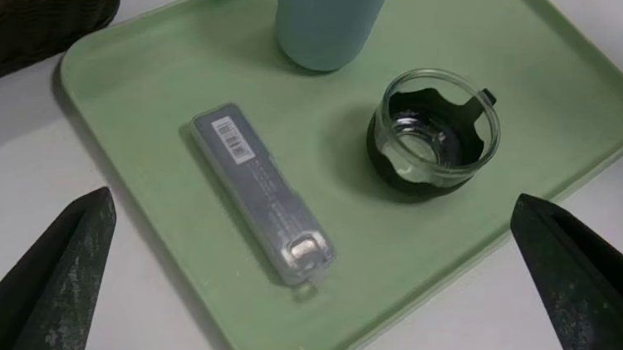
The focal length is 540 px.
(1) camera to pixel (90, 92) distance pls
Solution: 35cm.
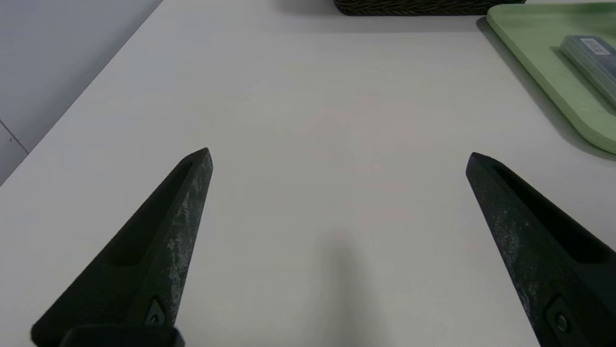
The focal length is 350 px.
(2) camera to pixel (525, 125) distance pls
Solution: 27cm.
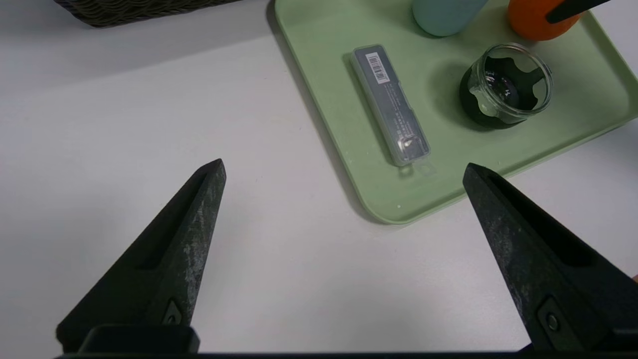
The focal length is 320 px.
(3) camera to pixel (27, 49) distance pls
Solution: 28cm.
